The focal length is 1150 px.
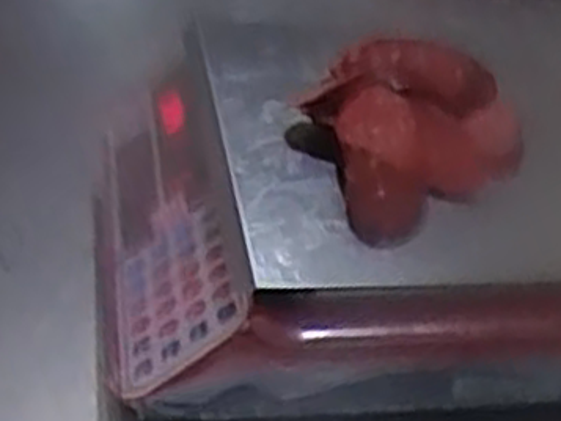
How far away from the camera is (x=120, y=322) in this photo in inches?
26.37

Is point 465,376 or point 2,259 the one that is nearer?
point 465,376

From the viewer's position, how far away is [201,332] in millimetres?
601

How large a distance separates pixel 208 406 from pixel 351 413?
0.077m

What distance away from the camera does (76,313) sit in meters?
0.705

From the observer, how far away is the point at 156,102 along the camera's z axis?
0.878m

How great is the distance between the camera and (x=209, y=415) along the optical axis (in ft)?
1.972

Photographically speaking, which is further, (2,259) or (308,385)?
(2,259)

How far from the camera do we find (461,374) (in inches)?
24.61

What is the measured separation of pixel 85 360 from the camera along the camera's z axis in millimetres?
674

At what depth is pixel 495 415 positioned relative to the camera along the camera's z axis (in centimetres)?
63.1

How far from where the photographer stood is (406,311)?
23.96 inches

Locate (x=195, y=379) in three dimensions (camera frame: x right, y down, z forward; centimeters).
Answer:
(-4.3, 8.6, 59.4)

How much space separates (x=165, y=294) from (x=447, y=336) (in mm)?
160

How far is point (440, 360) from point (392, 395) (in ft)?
0.106

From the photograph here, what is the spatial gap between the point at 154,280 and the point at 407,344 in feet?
0.511

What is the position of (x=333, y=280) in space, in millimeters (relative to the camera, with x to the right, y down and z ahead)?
(28, 36, 592)

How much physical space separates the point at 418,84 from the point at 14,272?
0.285 metres

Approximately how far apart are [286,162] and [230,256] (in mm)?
77

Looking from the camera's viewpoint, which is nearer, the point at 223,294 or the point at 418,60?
the point at 223,294

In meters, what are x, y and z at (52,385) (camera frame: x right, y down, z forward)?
(-0.129, 0.099, 0.663)
